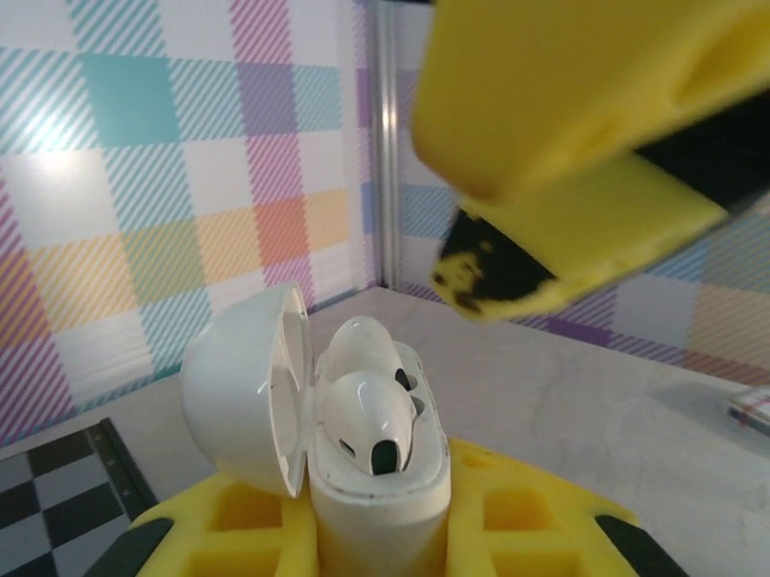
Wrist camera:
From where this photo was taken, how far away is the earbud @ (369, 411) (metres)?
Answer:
0.06m
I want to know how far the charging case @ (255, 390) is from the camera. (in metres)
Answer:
0.06m
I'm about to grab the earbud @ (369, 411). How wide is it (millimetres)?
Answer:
12mm
